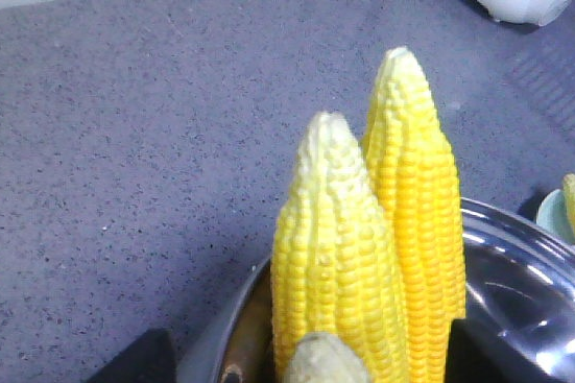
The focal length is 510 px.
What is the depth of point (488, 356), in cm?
9.8
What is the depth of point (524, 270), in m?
0.264
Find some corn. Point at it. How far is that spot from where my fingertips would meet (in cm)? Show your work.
Where the fingertips would meet: pixel (312, 362), depth ≈ 12.0 cm
Corn: pixel (336, 281), depth ≈ 15.5 cm
Ahead = object depth - fingertip depth = 15.5 - 12.0 = 3.5 cm
Right of the fingertips ≈ 0.7 cm
Down from the fingertips ≈ -1.6 cm
Straight-line distance = √(ahead² + right² + down²) = √(3.5² + 0.7² + (-1.6)²) = 3.9 cm
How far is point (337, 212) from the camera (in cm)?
15.1
